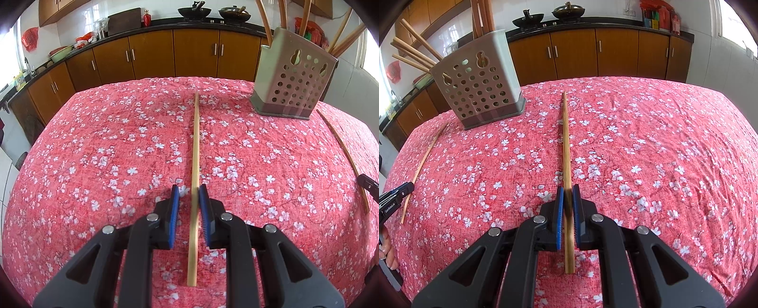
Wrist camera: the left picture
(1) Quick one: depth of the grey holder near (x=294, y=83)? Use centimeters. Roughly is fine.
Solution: 15 cm.
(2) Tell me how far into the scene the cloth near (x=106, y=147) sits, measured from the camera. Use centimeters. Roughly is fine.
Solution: That's 16 cm.
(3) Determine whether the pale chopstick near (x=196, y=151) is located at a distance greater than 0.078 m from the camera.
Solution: yes
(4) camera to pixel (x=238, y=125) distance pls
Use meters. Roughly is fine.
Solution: The camera is 0.19 m from pixel (x=238, y=125).
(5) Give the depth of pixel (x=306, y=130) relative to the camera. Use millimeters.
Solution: It's roughly 185 mm from the lens.
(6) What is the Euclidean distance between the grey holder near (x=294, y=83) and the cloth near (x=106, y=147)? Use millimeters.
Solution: That's roughly 273 mm.
